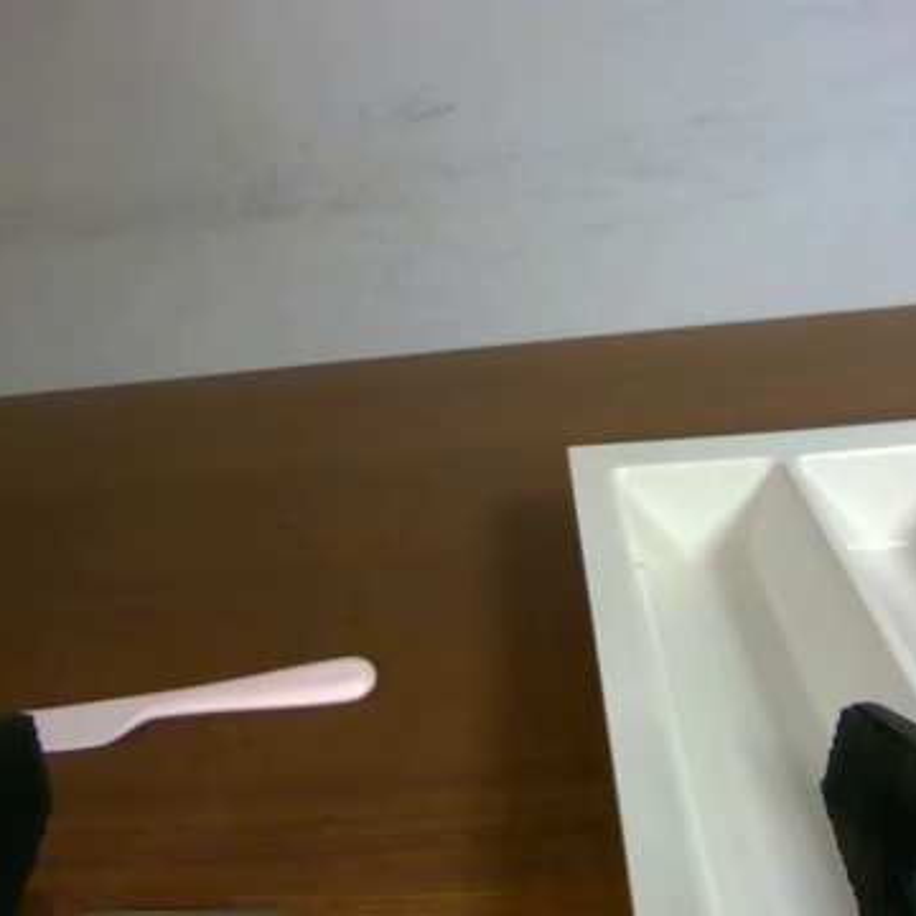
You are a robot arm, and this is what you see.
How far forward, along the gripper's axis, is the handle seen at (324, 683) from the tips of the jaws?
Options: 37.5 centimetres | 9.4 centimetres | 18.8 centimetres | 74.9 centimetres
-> 18.8 centimetres
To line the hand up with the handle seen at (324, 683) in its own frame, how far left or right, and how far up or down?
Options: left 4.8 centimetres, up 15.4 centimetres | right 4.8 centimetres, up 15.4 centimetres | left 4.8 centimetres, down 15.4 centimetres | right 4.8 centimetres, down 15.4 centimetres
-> left 4.8 centimetres, down 15.4 centimetres
